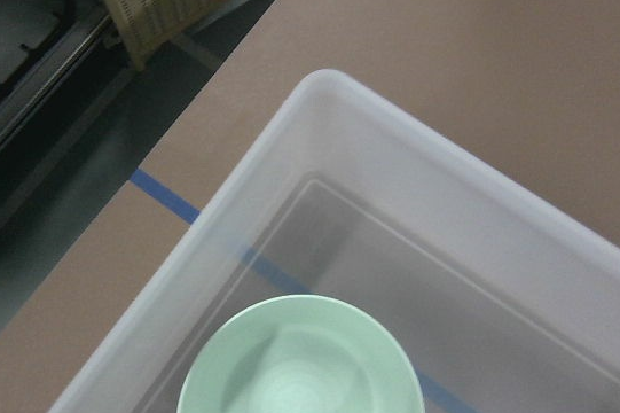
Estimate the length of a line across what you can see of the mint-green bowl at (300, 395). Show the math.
True size: about 11.8 cm
Opposite edges: (181, 393), (421, 393)
Size in pixels = 421 - 181 = 240 px
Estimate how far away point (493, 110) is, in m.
0.35
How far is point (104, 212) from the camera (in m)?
0.33
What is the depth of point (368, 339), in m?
0.28
